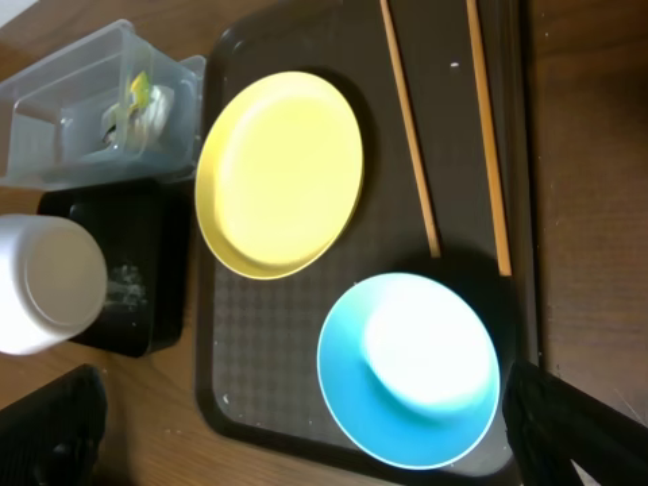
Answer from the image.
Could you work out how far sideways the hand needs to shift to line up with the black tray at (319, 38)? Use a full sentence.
Taken left-right from the claw, the black tray at (319, 38) is located 1.9 cm to the right.
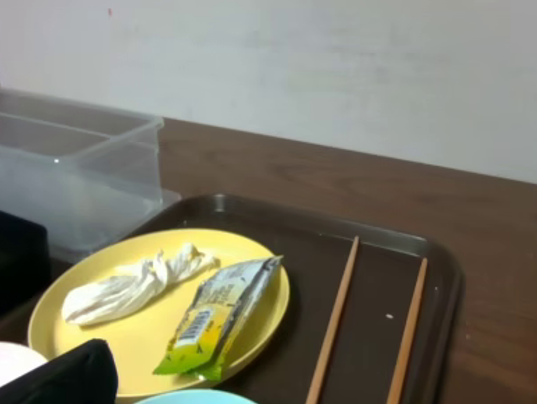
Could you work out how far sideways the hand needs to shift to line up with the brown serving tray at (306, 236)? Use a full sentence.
Taken left-right from the claw, the brown serving tray at (306, 236) is located 2.4 cm to the left.
